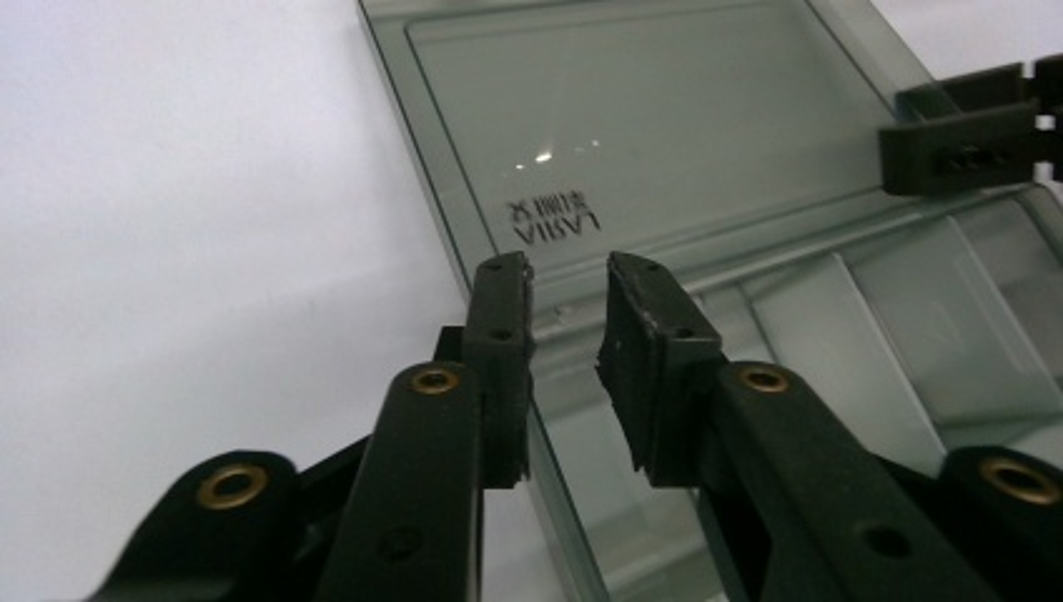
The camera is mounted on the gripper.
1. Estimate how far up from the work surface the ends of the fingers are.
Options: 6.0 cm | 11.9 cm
6.0 cm
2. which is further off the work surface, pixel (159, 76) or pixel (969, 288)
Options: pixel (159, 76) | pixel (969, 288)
pixel (969, 288)
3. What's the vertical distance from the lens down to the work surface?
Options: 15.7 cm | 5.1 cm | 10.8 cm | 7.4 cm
15.7 cm
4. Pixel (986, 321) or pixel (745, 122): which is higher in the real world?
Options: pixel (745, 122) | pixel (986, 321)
pixel (986, 321)
